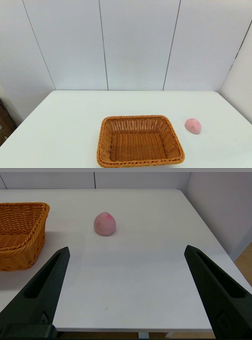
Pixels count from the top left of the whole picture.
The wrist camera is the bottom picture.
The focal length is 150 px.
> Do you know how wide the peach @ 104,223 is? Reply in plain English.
From the image, the width of the peach @ 104,223 is estimated at 5.9 cm.
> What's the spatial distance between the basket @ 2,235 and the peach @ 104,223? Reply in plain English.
Straight-line distance, the basket @ 2,235 to the peach @ 104,223: 27.3 cm.
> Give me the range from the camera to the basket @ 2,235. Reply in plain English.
The scene depth at the basket @ 2,235 is 39.9 cm.
